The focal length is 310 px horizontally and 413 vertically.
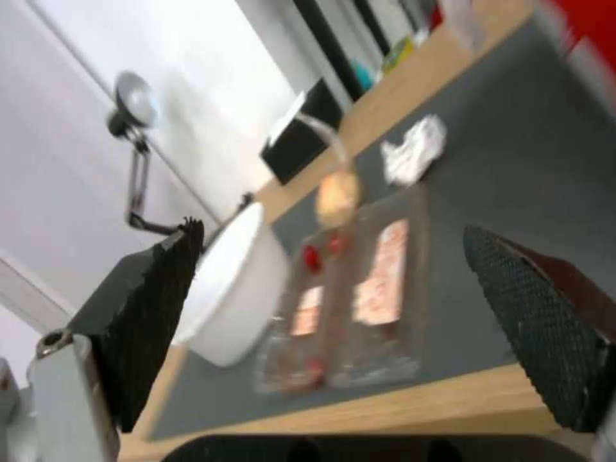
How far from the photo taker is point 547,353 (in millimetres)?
80

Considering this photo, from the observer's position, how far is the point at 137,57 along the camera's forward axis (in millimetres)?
975

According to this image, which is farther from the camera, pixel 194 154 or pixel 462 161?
pixel 194 154

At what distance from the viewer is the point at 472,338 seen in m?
0.254

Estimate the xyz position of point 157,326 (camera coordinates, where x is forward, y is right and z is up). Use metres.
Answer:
(0.091, -0.045, -0.021)

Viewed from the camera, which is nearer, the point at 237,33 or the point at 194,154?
the point at 237,33

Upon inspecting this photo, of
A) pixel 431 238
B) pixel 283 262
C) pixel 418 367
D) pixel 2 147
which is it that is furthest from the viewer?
pixel 2 147

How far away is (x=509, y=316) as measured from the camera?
3.74 inches

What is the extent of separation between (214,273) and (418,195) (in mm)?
439

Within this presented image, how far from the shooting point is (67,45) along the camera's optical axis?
1.008m

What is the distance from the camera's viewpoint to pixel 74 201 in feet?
3.963

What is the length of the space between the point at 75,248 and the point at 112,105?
0.440 meters

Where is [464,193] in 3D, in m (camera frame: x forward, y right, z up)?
(0.348, 0.173, 0.031)

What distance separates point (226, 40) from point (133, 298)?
0.925m

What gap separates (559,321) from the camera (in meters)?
0.076

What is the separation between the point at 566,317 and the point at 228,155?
1089mm

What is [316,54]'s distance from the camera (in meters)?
1.066
